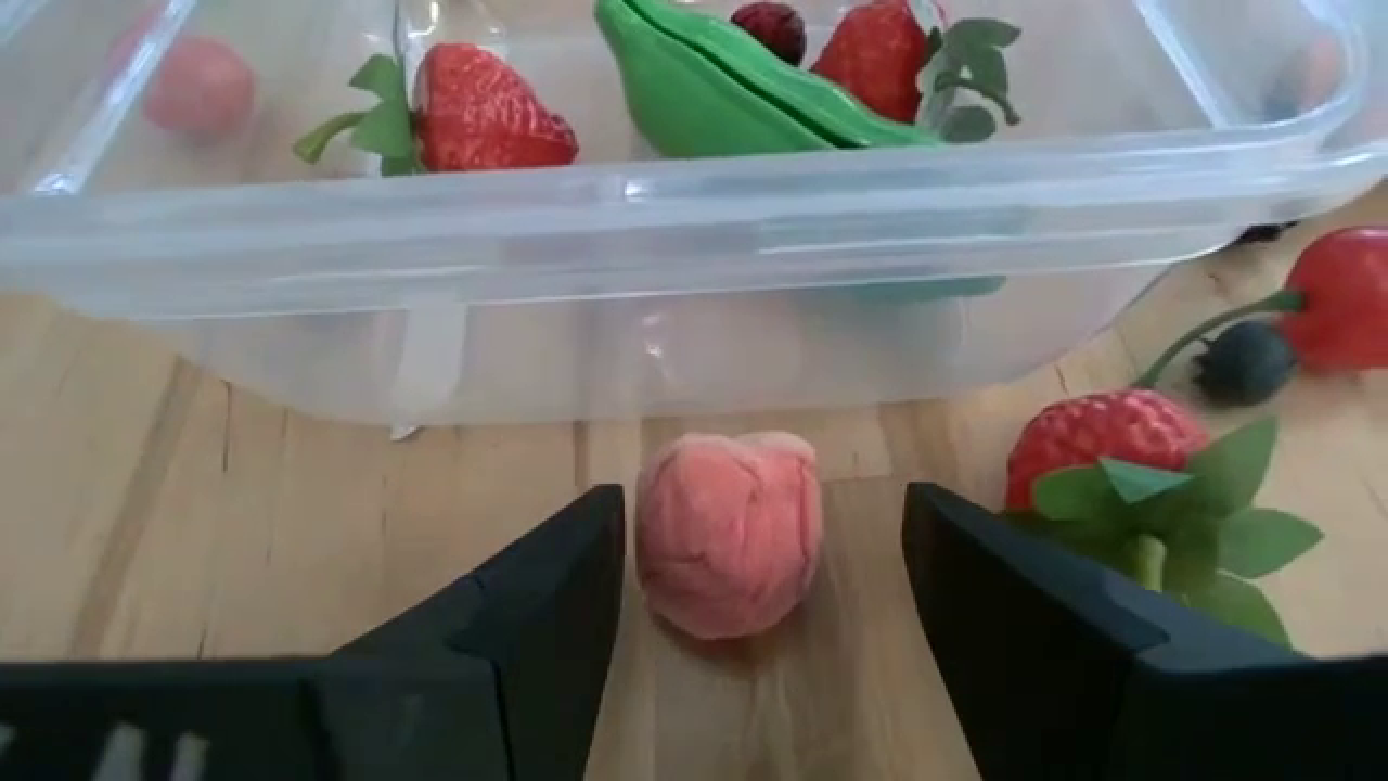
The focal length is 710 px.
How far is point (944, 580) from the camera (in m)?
0.09
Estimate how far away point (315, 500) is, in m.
0.13
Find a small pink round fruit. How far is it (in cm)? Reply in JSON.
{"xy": [727, 534], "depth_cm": 9.4}
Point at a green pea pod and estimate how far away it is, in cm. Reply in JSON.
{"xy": [749, 94], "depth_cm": 12.9}
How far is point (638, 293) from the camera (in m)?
0.08
